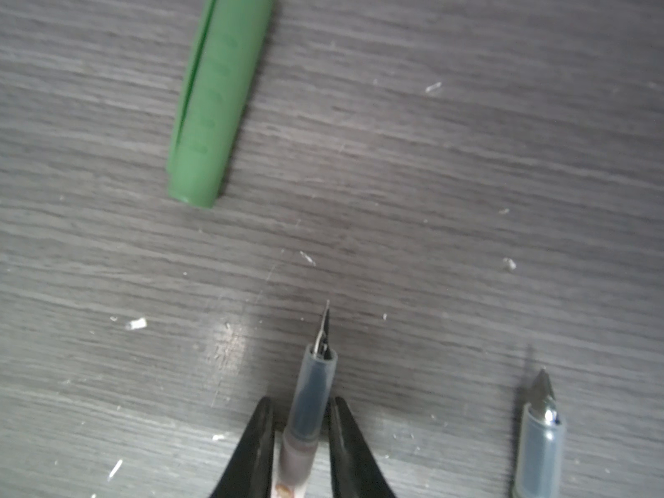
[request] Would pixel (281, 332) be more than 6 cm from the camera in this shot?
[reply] Yes.
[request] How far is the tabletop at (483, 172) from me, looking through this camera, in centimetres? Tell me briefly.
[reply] Measured from the camera, the tabletop at (483, 172) is 8.6 cm away.
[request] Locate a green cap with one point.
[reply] (207, 108)
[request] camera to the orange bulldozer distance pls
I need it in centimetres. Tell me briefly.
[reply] I can't see the orange bulldozer here.
